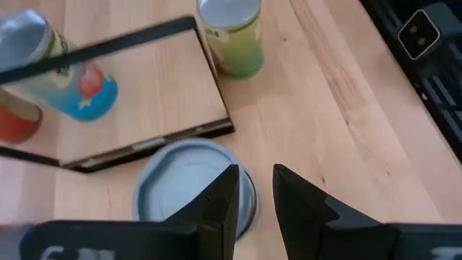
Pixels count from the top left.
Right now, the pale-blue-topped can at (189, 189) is 45 mm from the gripper tips.
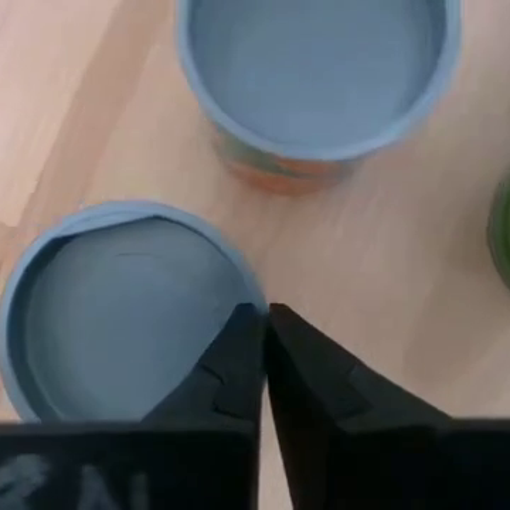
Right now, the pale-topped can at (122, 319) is 34 mm from the gripper tips.
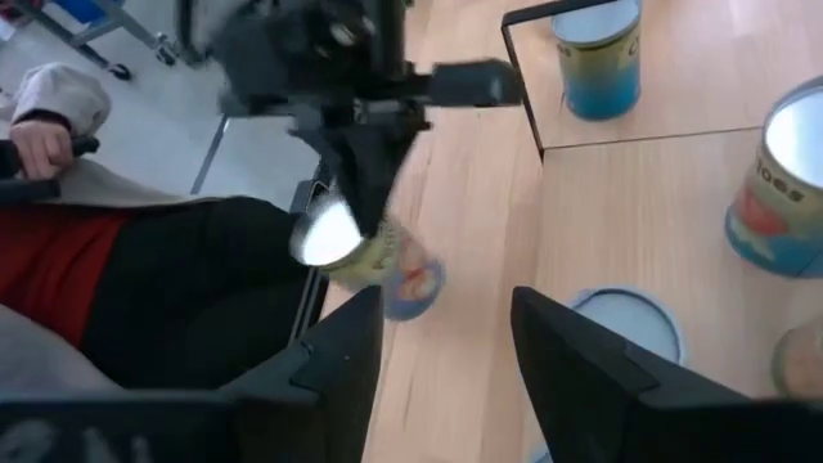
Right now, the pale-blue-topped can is 169 mm from the gripper tips.
